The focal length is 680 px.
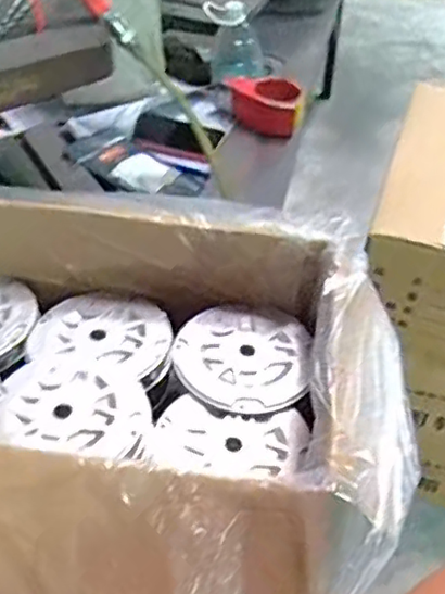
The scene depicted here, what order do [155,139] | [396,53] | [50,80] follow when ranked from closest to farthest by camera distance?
[50,80], [155,139], [396,53]

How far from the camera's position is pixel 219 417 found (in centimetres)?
60.1

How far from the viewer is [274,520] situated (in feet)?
1.486

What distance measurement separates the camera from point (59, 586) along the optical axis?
0.461 meters

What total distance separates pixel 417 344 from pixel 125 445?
2.124ft

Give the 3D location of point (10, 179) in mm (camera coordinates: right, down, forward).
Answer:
(-284, -157, 916)

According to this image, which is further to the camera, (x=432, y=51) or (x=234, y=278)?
(x=432, y=51)

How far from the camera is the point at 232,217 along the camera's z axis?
2.168 feet

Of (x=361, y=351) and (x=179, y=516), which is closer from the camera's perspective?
(x=179, y=516)

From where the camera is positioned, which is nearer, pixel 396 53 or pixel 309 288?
pixel 309 288

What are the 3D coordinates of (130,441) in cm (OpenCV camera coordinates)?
(-7.7, 12.1, 56.6)

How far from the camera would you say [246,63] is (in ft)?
4.283

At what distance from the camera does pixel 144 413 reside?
58.8 centimetres

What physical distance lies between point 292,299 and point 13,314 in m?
0.276

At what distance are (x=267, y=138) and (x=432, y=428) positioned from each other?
0.578 metres

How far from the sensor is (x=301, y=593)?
455 millimetres

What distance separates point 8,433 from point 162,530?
7.29 inches

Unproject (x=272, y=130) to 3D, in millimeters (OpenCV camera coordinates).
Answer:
(80, -263, 1077)

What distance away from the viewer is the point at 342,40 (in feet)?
7.682

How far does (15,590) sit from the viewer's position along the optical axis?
0.463 metres

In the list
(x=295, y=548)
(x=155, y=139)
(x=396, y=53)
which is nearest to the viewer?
(x=295, y=548)

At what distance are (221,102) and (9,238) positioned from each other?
0.545 m

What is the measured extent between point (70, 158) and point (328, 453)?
610mm
